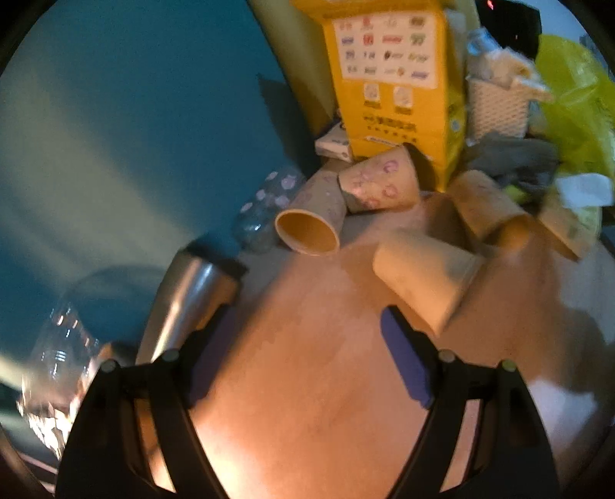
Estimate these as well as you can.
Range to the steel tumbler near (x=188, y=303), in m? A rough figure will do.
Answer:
It's roughly 0.20 meters from the lens.
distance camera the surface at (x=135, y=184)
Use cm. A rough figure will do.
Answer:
The camera is 18 centimeters from the surface at (x=135, y=184).
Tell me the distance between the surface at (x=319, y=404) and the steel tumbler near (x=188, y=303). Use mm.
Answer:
Estimated: 153 millimeters.
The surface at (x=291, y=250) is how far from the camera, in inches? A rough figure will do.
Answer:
Looks like 11 inches.
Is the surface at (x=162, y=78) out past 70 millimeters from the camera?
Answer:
yes
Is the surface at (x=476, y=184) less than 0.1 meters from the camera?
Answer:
no
